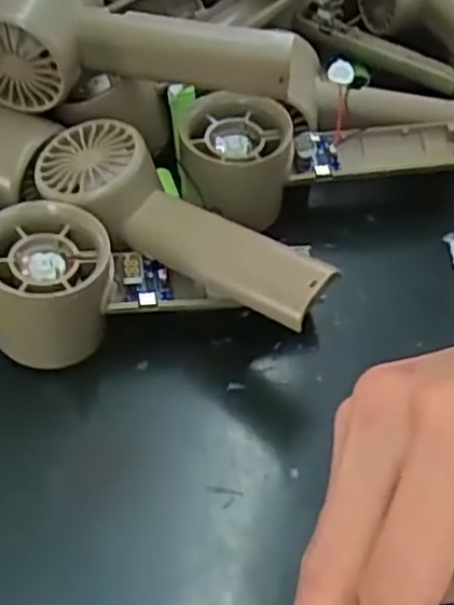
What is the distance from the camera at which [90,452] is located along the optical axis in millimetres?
338

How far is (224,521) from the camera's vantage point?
1.027 ft

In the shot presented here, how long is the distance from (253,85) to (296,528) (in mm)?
210

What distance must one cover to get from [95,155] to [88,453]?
142 mm

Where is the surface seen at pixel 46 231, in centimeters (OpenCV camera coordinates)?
(-8.2, -3.2, 34.6)

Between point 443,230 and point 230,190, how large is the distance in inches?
4.81

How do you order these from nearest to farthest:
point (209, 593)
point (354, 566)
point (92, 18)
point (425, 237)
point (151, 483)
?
point (354, 566)
point (209, 593)
point (151, 483)
point (92, 18)
point (425, 237)

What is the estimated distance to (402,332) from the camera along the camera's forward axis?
15.39 inches

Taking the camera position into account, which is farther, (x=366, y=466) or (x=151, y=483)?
(x=151, y=483)

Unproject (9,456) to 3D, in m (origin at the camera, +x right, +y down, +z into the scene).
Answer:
(-0.098, 0.069, 0.335)

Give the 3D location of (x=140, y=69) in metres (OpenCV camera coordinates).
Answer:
(-0.043, -0.115, 0.381)

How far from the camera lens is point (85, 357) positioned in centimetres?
35.5

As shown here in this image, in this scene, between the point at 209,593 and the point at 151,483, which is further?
the point at 151,483

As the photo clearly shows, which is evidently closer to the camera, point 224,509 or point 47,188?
point 224,509

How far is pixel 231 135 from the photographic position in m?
0.40

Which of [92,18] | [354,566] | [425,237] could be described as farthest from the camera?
[425,237]

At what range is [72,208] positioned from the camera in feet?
1.14

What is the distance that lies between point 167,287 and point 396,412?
0.17 meters

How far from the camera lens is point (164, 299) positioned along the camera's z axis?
352mm

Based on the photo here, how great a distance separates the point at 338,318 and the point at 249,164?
89mm

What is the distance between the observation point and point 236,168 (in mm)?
382

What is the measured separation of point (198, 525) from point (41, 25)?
238 mm

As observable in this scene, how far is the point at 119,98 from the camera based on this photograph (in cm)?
41.0
